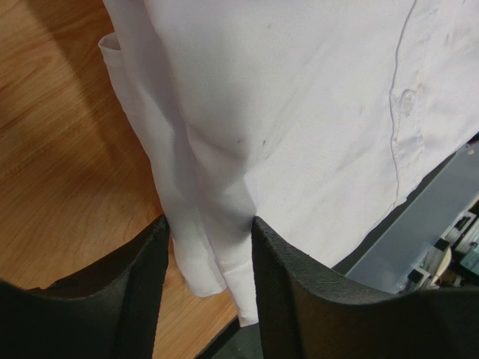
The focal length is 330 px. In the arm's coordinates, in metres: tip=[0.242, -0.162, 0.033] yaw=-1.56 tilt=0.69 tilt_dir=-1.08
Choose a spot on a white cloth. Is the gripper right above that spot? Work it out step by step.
White cloth: pixel (378, 69)
Spot straight below the gripper: (209, 223)
Gap right in the image ≈ 0.105 m
Gap up in the image ≈ 0.057 m
Image right, in the arm's axes = (cos(yaw), sin(yaw)) = (cos(-1.56), sin(-1.56)) = (0.011, -1.000)
Image up, in the arm's axes = (-sin(yaw), cos(yaw)) = (1.000, 0.011)
Move = gap right · image right + gap up · image up = 0.105 · (0.011, -1.000) + 0.057 · (1.000, 0.011) = (0.058, -0.104) m
Target = tip + move = (0.242, -0.162) + (0.058, -0.104) = (0.300, -0.266) m
Distance to move = √(0.058² + (-0.104)²) = 0.119 m
Lined up (within 0.02 m)? 0.119 ≥ 0.02, so no
